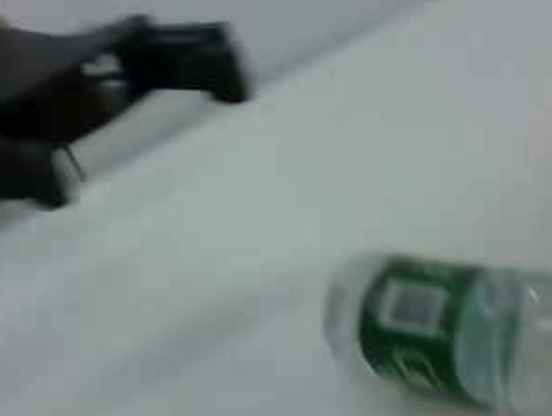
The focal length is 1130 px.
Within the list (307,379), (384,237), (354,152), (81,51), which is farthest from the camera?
(354,152)

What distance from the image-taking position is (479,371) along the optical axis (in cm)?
47.0

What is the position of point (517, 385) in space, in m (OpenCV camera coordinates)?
(0.099, 0.073, 0.467)

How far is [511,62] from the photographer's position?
79.1 centimetres

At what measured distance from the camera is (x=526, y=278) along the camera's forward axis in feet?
1.556

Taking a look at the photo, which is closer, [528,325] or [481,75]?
[528,325]

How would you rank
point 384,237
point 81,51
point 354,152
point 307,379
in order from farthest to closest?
point 354,152
point 384,237
point 307,379
point 81,51

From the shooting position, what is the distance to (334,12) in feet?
3.088

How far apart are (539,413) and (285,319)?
7.17 inches

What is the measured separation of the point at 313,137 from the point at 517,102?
151mm

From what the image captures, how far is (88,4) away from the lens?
87.0cm

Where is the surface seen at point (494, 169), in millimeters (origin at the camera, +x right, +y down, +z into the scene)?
(130, -23, 673)

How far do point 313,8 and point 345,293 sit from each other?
46.0 cm

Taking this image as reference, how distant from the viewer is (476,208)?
0.643m

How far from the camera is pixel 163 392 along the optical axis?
608mm

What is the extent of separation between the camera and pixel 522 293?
46.7cm

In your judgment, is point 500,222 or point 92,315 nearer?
point 500,222

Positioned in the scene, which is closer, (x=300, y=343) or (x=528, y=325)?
(x=528, y=325)

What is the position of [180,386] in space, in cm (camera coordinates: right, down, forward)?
(-5.1, 9.6, 60.6)

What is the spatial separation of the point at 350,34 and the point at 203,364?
1.391 ft

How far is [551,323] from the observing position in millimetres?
456

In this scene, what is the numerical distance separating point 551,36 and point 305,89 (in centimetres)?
19.5
